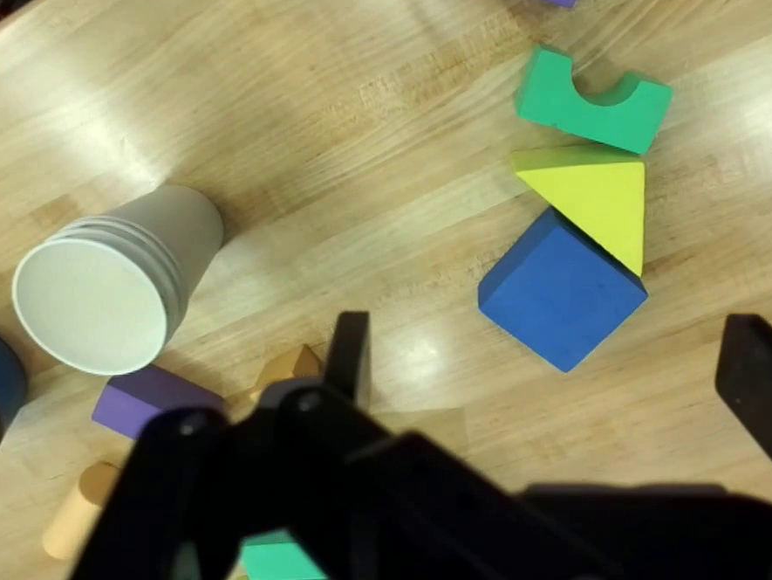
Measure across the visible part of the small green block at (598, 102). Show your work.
Physical size ~ 7.9 cm
Edge pixels: (521, 78), (661, 122)
Size in the image = sqrt((661 - 521)**2 + (122 - 78)**2) = 147 px
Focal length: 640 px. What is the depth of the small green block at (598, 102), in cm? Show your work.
Distance = focal length * physical size / size in the image = 640 * 7.9 / 147 = 34.4 cm
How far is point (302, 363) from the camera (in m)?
0.450
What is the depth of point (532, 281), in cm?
39.0
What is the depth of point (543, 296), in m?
0.394
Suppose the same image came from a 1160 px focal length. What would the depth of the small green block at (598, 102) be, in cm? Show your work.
Distance = focal length * physical size / size in the image = 1160 * 7.9 / 147 = 62.3 cm
